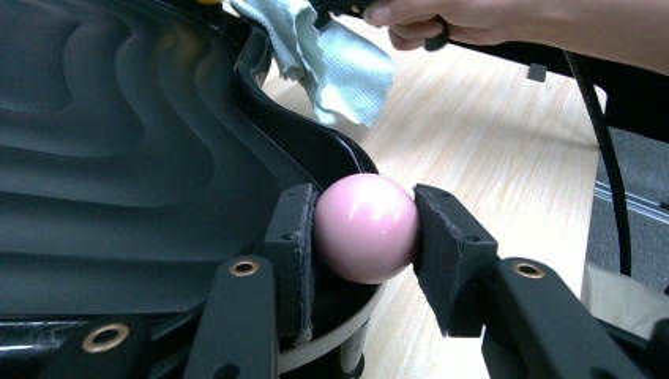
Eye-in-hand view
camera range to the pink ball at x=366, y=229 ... 8.4 cm
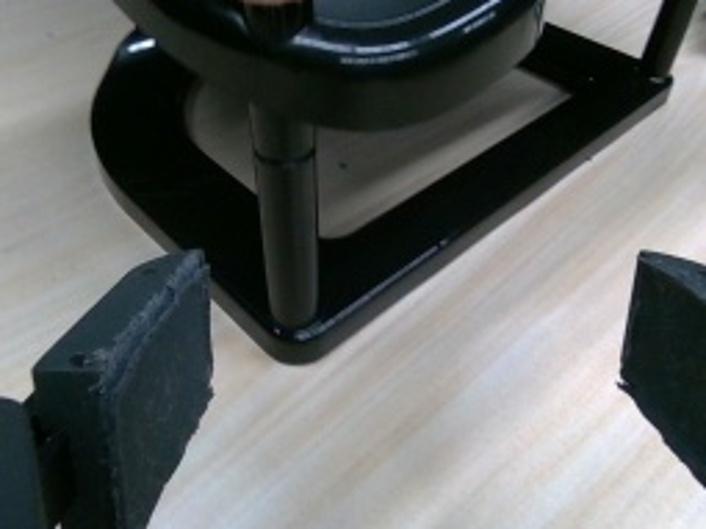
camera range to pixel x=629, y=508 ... 16.8 cm
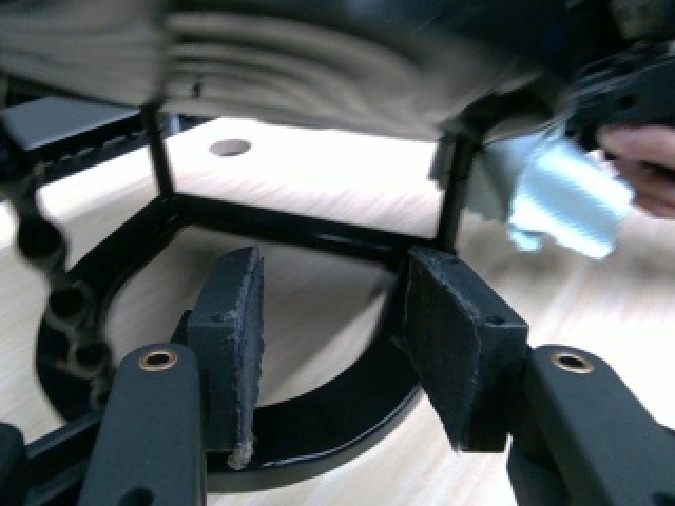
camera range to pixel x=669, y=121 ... 29.1 cm
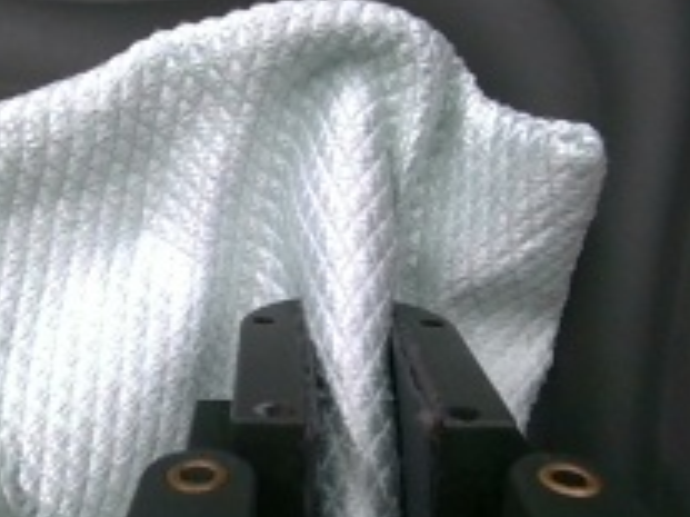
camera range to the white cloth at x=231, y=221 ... 12.5 cm
